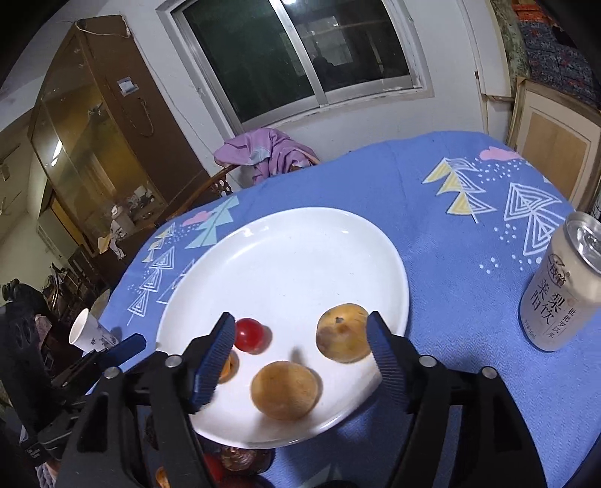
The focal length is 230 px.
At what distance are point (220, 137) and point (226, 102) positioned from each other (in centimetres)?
24.0

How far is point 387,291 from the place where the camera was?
0.554 feet

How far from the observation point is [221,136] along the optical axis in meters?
1.16

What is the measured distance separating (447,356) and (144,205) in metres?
1.61

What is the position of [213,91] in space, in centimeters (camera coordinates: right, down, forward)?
(-52.5, -98.0, 104.2)

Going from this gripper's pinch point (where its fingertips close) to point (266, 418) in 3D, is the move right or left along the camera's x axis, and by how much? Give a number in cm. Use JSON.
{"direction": "left", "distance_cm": 2.7}

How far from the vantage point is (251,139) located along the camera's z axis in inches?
35.87

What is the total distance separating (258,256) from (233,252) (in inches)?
1.38

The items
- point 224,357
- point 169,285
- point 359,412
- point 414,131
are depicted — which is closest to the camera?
point 224,357

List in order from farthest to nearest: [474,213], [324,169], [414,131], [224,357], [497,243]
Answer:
[414,131] > [324,169] > [474,213] > [497,243] > [224,357]

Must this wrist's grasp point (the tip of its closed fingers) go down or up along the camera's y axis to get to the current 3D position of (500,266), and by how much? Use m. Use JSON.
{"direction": "up", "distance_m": 0.027}

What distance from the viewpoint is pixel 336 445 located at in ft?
0.40

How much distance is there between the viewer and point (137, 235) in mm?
994

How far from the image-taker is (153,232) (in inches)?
37.58

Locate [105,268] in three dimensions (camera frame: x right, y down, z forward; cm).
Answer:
(-147.3, 9.4, 126.6)

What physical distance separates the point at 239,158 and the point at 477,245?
1003 millimetres

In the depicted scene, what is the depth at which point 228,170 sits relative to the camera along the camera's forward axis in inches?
40.44

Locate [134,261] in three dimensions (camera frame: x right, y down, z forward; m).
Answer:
(-0.445, 0.014, 0.497)

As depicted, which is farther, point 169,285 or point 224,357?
point 169,285

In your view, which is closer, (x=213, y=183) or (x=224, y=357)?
(x=224, y=357)

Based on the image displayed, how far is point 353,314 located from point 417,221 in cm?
15.0

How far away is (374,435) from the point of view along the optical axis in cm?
11.7

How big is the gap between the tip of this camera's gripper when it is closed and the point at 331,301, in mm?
80

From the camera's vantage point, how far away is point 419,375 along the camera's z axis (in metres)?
0.07

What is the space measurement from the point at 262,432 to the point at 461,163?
39.1cm

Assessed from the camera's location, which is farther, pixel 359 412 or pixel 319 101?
pixel 319 101

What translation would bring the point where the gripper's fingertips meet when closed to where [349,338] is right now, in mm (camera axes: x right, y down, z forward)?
(29, 16, 9)
